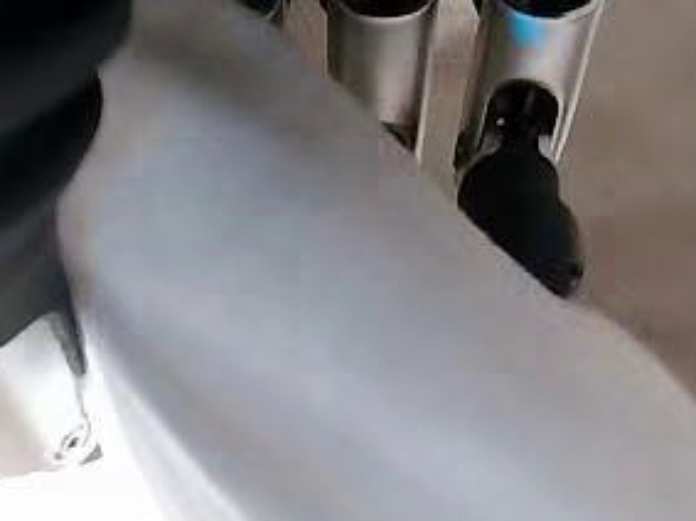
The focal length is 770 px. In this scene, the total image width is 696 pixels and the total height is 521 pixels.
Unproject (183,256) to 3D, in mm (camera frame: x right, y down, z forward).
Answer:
(-17, 0, 78)

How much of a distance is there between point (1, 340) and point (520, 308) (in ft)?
0.18

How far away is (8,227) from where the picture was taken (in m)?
0.07

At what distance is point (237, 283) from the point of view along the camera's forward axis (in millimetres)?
78

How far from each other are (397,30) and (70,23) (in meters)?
0.07

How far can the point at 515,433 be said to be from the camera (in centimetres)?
7.8

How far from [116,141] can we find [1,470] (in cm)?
4.7

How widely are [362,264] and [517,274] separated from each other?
0.02m

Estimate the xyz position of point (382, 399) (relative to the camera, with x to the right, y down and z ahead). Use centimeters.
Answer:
(0.3, 1.4, 7.8)

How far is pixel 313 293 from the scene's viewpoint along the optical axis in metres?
0.08

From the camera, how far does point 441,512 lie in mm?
78

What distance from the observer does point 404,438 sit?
78 millimetres

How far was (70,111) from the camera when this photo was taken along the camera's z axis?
2.68 inches

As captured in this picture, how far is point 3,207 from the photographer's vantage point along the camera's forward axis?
0.06 metres

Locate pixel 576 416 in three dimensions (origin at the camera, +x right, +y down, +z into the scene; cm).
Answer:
(2.3, 1.6, 7.9)

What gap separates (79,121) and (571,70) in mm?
85

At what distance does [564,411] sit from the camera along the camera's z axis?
79mm

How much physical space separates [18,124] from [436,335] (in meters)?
0.04
